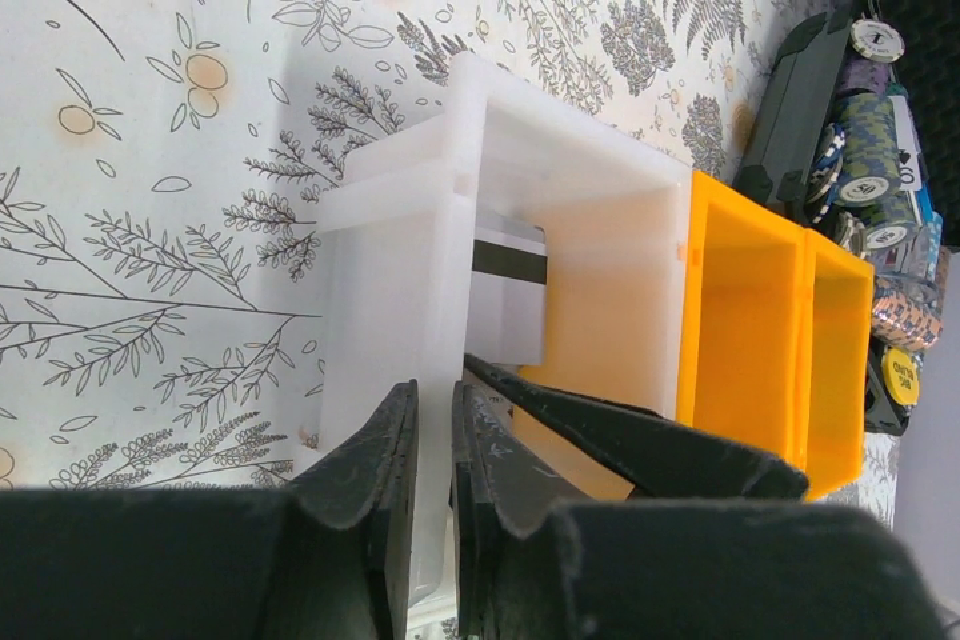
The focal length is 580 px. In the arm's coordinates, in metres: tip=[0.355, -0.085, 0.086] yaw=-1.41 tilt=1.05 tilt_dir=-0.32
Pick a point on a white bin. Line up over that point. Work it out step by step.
White bin: pixel (511, 156)
Spot straight below the gripper: (307, 378)
Error right in the image ≈ 0.047 m
Error up in the image ≈ 0.076 m
Image right, in the arm's axes = (cos(yaw), sin(yaw)) = (cos(-1.41), sin(-1.41)) = (0.160, -0.987)
Image up, in the arm's axes = (-sin(yaw), cos(yaw)) = (0.987, 0.160)
Move = error right * image right + error up * image up = 0.047 * (0.160, -0.987) + 0.076 * (0.987, 0.160) = (0.083, -0.034) m
Target = tip + move = (0.355, -0.085) + (0.083, -0.034) = (0.438, -0.119) m
Distance to move = sqrt(0.083^2 + (-0.034)^2) = 0.090 m
Lined up to begin with (within 0.02 m)? 0.090 >= 0.02, so no
